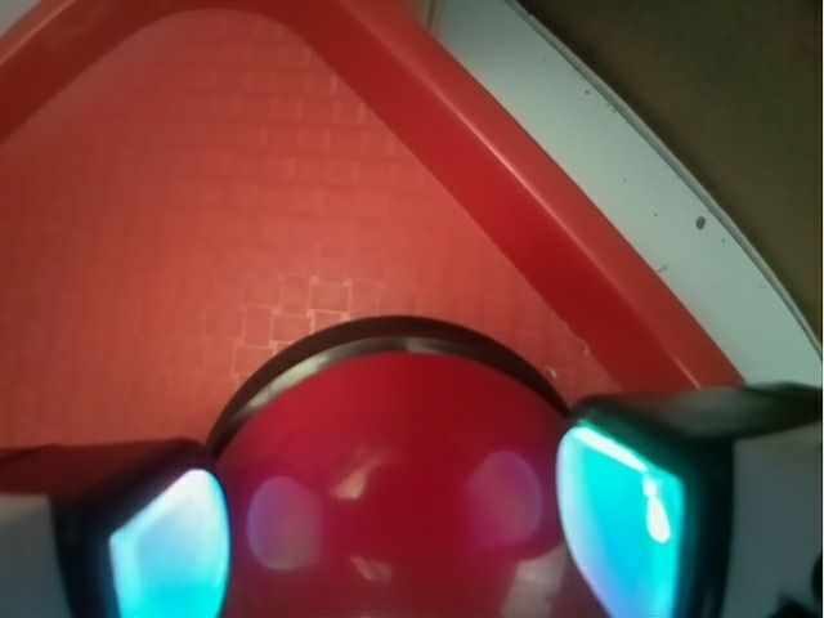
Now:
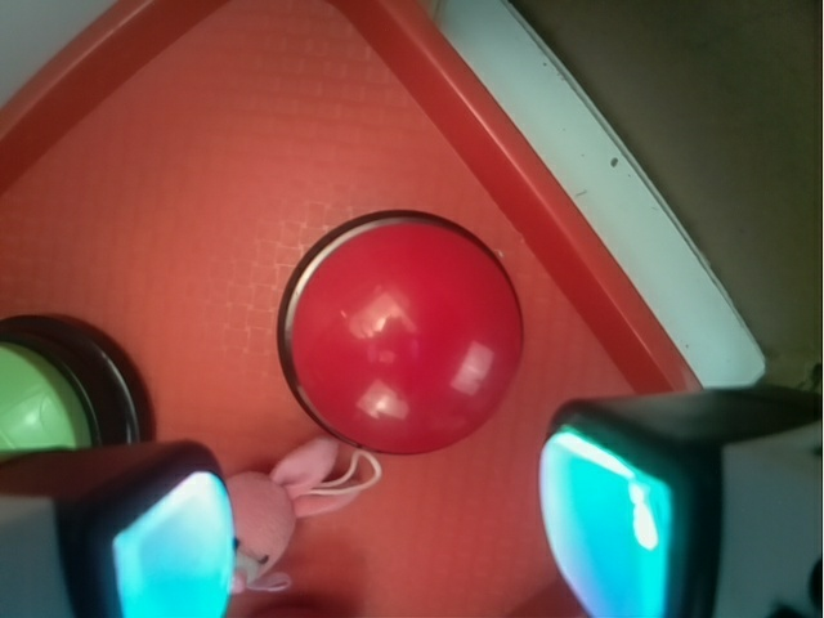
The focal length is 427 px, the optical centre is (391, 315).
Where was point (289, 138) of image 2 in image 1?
[214, 217]
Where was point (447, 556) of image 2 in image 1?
out of view
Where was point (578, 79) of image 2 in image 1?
[638, 108]
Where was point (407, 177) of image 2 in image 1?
[400, 265]
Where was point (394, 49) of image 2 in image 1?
[369, 76]
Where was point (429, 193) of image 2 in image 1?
[435, 288]
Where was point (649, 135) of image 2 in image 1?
[754, 183]
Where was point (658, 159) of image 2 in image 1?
[766, 215]
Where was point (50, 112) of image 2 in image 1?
out of view
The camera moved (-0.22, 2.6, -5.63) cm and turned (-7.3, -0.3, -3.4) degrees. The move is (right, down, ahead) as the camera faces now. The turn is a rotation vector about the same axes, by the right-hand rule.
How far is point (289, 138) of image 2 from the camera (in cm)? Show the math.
Same point in image 1: (214, 217)
Lens distortion: small
Corrected for the turn = (214, 217) rotated by (7.3, 0.3, 3.4) degrees = (218, 147)
Disparity in x = 218 - 289 = -71 px
Pixels from centre = 218 - 391 = -173 px
Depth = (focal length * move right - pixels from centre * move ahead) / disparity = (427 * (-0.22) - (-173) * (-5.63)) / (-71) = (-93.94 - 973.99) / (-71) = -1067.93 / (-71) = 15.0 cm
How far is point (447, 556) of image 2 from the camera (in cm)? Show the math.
Same point in image 1: out of view, so can't triangulate
Depth ≈ 16.1 cm
